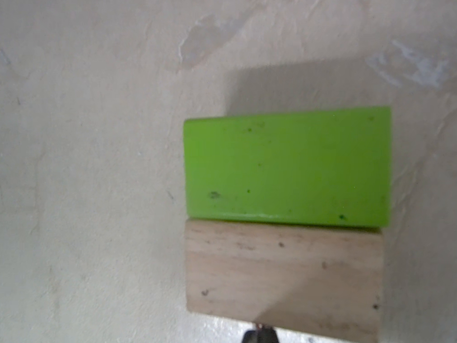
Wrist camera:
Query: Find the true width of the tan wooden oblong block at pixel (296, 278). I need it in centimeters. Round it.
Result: The tan wooden oblong block at pixel (296, 278) is approximately 3 cm in width.
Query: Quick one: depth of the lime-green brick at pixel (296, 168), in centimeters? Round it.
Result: Measured from the camera, the lime-green brick at pixel (296, 168) is 9 cm away.
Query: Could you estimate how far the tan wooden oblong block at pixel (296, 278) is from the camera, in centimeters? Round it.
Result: The distance from the camera to the tan wooden oblong block at pixel (296, 278) is 9 cm.
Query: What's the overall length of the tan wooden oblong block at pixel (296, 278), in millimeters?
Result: The real-world length of the tan wooden oblong block at pixel (296, 278) comes to approximately 59 mm.
